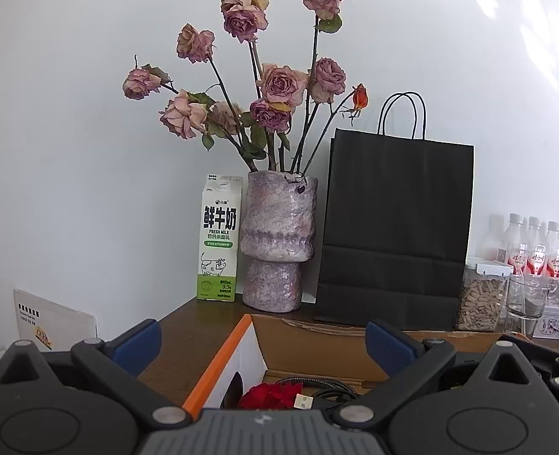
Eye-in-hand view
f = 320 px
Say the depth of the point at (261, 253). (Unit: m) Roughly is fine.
0.53 meters

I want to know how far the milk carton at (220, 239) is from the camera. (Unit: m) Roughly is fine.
0.57 meters

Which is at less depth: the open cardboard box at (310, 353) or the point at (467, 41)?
The open cardboard box at (310, 353)

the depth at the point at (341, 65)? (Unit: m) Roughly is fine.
0.60 meters

